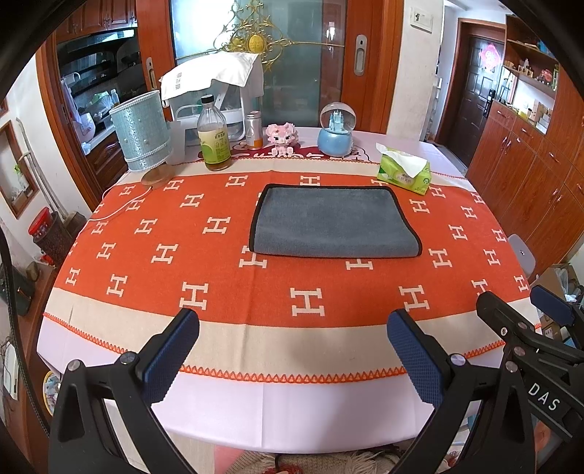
the surface at [408, 163] minus the surface at [250, 311] depth:
15.0cm
nearer the camera, the surface at [395, 145] or the surface at [248, 85]:
the surface at [248, 85]
closer: the surface at [358, 73] or the surface at [370, 328]:
the surface at [370, 328]
range to the surface at [206, 89]:
51.4cm
true distance the surface at [206, 89] to the surface at [248, 85]:
13.2cm
